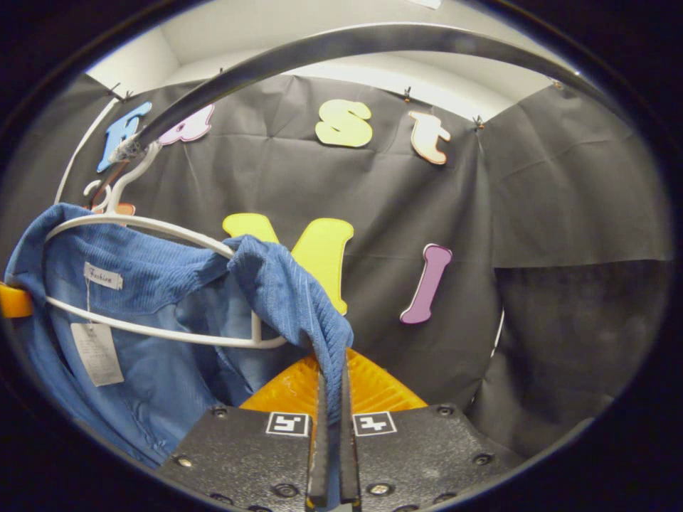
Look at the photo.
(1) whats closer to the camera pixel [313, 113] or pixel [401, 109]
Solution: pixel [313, 113]
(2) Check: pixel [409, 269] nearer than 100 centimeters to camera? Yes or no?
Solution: yes
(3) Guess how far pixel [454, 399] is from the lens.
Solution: 70.7 centimeters
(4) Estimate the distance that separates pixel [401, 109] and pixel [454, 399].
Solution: 140.3 centimeters
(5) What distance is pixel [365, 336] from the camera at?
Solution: 64.0 centimeters
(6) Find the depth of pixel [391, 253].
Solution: 66.4 centimeters
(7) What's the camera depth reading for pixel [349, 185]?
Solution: 64.5 centimeters
